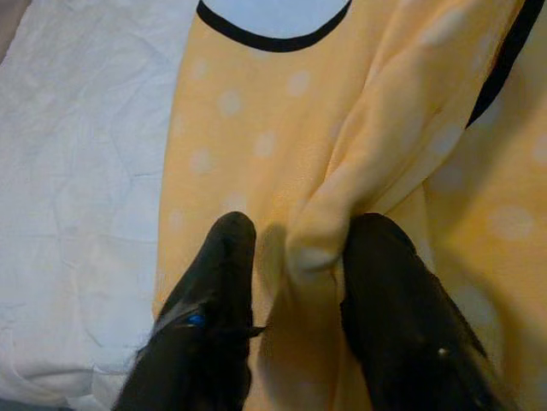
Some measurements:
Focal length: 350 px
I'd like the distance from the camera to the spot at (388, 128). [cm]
8.5 cm
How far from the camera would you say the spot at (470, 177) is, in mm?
102 mm
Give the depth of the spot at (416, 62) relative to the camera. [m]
0.084 m
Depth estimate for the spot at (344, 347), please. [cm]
8.7 cm
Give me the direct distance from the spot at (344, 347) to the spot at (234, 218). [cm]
4.3 cm
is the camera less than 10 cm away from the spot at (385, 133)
yes
